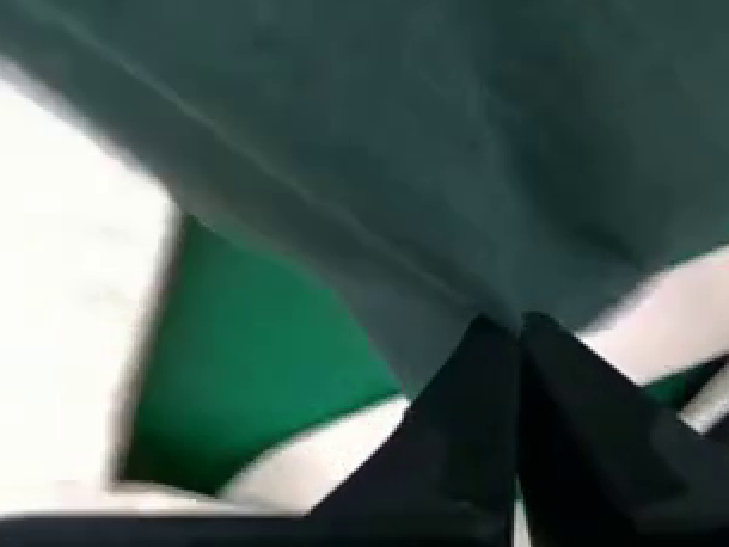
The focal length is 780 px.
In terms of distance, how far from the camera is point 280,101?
140mm

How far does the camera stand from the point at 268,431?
0.591ft

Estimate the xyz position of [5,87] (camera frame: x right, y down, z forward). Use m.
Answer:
(-0.065, -0.034, 0.146)

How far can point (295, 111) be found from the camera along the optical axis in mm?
140

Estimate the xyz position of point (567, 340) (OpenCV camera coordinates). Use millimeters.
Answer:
(24, 8, 89)

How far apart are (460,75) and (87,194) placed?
0.075 m

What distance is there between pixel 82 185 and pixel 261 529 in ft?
0.426

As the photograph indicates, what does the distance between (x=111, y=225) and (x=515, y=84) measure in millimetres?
83

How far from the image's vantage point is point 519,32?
0.139 metres

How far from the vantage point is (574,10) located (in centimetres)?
13.8

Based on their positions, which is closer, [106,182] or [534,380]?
[534,380]

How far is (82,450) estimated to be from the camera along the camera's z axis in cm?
17.3

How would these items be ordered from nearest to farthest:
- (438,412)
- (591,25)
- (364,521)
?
(364,521), (438,412), (591,25)

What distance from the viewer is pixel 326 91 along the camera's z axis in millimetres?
140

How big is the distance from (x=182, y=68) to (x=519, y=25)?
2.43 inches

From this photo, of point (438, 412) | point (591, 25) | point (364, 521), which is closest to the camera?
point (364, 521)

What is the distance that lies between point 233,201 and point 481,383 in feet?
0.277

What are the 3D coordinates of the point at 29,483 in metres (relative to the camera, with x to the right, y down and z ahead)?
(-0.070, 0.044, 0.174)

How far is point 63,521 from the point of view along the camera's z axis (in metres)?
0.038

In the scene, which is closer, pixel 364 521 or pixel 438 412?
pixel 364 521

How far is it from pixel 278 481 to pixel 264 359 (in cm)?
2.8

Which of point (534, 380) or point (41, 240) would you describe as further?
point (41, 240)

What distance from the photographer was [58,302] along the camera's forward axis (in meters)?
0.163
